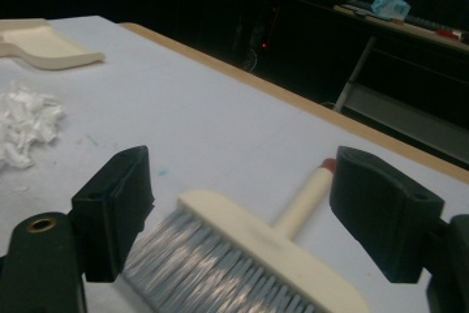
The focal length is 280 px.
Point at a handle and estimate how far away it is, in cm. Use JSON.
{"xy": [288, 224], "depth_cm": 25.4}
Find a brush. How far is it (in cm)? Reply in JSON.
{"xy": [215, 262], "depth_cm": 20.7}
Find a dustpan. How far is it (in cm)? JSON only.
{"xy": [28, 39], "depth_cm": 46.4}
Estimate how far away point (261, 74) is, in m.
1.938
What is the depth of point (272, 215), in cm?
26.4
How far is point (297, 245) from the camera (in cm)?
22.3
